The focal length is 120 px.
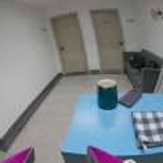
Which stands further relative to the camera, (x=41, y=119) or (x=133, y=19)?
(x=133, y=19)

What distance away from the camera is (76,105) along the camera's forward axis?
89.12 inches

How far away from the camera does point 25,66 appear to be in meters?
2.287

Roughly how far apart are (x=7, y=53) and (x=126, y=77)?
302.7 centimetres

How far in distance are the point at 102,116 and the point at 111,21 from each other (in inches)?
145.70

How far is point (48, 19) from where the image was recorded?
11.320 ft

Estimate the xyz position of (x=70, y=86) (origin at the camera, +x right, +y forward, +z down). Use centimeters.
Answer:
(-28.3, 313.2, 13.9)

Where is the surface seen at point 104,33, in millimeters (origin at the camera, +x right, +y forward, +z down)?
(794, 3540, -1579)

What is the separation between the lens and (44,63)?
10.316 ft

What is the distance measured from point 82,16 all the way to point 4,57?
2.726 meters

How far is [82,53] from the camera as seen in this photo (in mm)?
3880

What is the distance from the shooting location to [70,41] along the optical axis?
12.422 ft

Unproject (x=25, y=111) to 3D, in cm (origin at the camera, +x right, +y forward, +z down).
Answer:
(-110.7, 207.5, 59.2)

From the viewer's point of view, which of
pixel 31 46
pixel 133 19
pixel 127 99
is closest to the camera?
pixel 127 99

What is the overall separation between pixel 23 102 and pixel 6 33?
1.441 meters

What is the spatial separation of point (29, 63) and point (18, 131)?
5.075ft

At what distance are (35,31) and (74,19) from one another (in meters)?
1.442

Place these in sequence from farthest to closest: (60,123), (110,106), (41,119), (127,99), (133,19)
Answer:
(133,19), (41,119), (60,123), (127,99), (110,106)

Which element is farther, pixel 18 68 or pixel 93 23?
pixel 93 23

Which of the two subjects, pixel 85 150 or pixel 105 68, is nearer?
pixel 85 150

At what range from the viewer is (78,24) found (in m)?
3.544

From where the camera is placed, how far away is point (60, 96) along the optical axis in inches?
107.08

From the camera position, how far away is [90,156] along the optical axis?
0.123 metres
